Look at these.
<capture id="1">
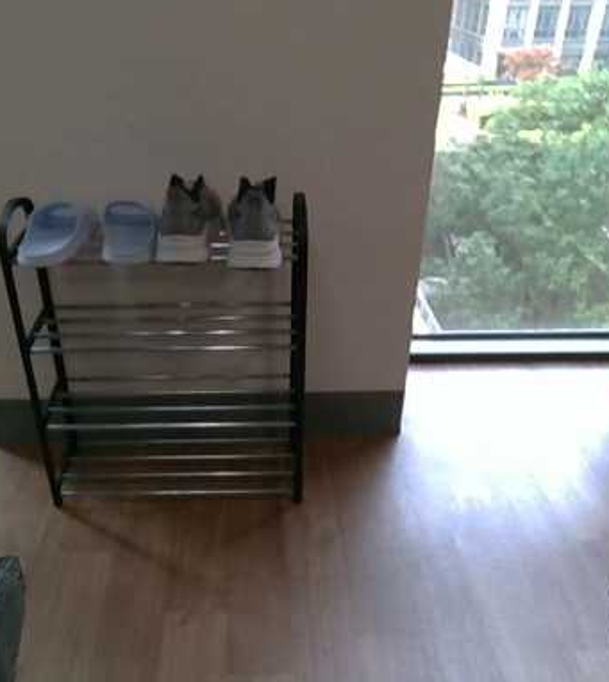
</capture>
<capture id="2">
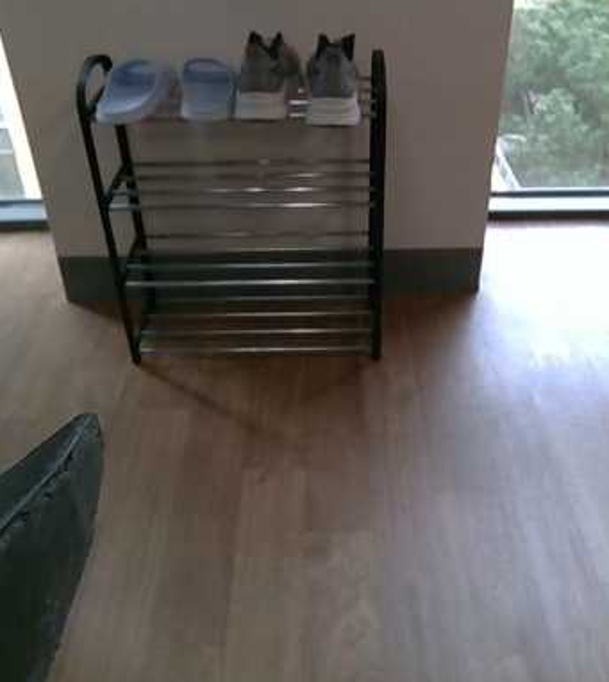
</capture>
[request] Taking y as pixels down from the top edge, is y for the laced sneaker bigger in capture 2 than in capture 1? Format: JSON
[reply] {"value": "no"}
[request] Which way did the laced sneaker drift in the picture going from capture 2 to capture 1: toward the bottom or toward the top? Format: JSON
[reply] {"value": "toward the bottom"}
